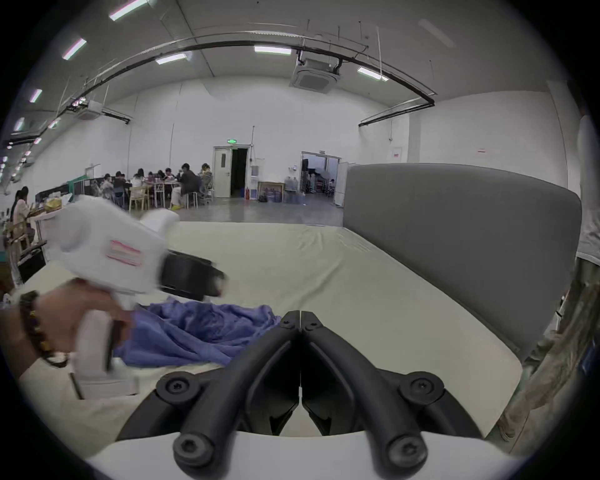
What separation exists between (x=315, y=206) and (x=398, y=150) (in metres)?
4.90

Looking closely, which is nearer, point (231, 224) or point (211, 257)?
point (211, 257)

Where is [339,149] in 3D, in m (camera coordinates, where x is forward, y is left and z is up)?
(7.005, -1.720, 3.953)

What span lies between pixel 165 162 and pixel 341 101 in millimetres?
8013

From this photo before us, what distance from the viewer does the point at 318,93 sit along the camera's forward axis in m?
5.91

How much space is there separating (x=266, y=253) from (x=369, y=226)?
67.8cm

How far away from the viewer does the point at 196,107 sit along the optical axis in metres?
5.07

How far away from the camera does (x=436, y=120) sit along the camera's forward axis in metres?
4.91

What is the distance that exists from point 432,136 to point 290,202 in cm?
689.3

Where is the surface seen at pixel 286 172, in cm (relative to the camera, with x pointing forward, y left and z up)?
(690.1, 53.2, 276.2)

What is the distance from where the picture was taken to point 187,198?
4.14m

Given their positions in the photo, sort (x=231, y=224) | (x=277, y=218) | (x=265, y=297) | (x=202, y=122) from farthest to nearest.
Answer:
1. (x=202, y=122)
2. (x=277, y=218)
3. (x=231, y=224)
4. (x=265, y=297)

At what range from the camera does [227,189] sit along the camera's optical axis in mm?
6775

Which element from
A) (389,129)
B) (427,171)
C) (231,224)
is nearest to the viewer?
(427,171)

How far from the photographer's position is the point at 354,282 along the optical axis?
0.60 m

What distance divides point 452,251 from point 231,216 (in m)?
4.20

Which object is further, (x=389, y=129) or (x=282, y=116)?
(x=389, y=129)

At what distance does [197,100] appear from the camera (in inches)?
195.17

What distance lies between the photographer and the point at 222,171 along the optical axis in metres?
6.45

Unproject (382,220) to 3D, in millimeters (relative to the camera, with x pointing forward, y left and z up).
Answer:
(938, -473, 116)

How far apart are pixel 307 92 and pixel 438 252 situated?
26.969 ft

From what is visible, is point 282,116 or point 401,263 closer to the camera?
point 401,263

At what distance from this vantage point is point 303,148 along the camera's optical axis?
6703mm
